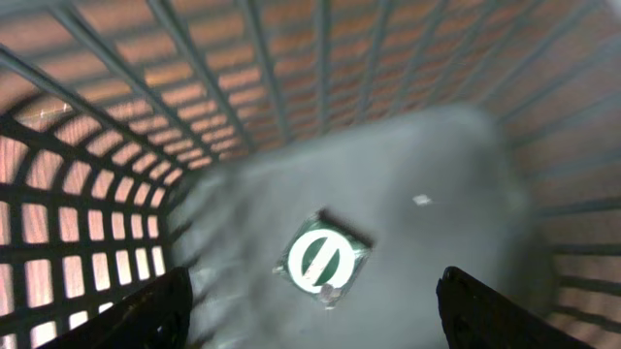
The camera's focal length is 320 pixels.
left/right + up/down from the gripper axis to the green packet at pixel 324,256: It's 0.011 meters to the right and 0.121 meters down in the gripper's frame.
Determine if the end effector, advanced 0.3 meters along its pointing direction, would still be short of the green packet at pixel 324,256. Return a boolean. False
